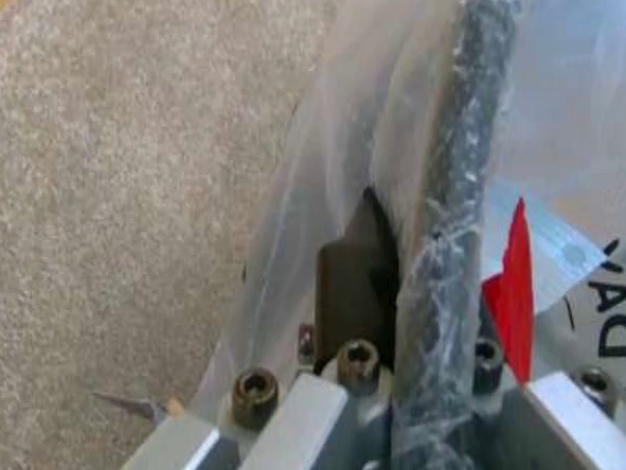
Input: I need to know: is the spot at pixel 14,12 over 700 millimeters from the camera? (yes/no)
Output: No
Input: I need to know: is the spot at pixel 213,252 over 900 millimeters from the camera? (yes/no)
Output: No
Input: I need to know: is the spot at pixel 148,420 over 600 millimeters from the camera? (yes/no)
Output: No
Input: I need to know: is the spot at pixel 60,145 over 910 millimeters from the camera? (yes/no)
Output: No
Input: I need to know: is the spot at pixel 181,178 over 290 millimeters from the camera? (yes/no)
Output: Yes
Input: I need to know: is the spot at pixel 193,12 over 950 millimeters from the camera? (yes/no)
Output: No
